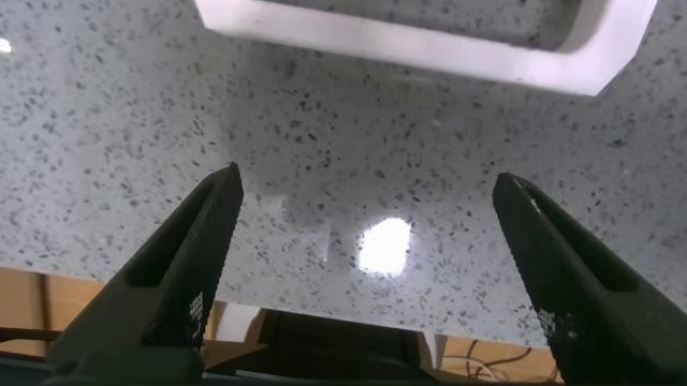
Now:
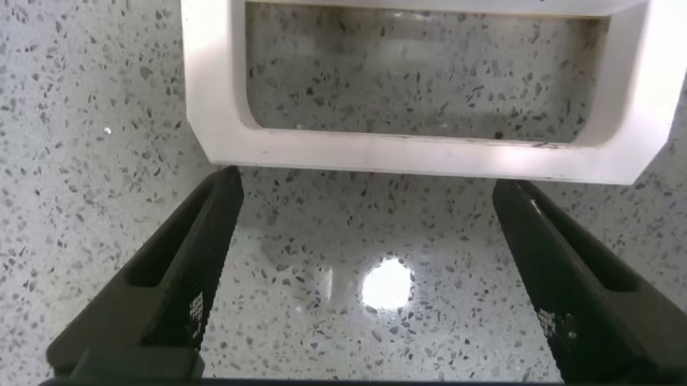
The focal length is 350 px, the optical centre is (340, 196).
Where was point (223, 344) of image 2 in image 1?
hidden
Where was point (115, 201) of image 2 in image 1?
[135, 43]
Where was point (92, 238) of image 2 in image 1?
[111, 81]
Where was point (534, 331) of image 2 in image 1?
hidden
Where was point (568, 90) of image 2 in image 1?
out of view
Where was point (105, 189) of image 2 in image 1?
[126, 29]
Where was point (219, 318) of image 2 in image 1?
hidden
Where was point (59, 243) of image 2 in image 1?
[78, 85]
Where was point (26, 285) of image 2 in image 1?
[46, 127]
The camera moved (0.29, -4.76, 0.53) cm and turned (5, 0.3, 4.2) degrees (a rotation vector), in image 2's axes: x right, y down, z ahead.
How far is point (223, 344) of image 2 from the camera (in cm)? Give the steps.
Same point in image 1: hidden, so can't triangulate
Depth by eye: about 15.8 cm
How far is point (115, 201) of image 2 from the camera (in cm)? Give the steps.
Same point in image 1: (135, 43)
Lens distortion: small
Corrected for the turn = (135, 43) rotated by (-5, -0.3, -4.2) degrees = (130, 93)
Parallax in y = 93 - 201 = -108 px
Pixels from centre = 93 - 196 = -103 px
Depth = (focal length * move down - pixels from centre * move ahead) / parallax = (350 * (-4.76) - (-103) * 0.53) / (-108) = (-1666 - (-54.59)) / (-108) = -1611.41 / (-108) = 14.9 cm
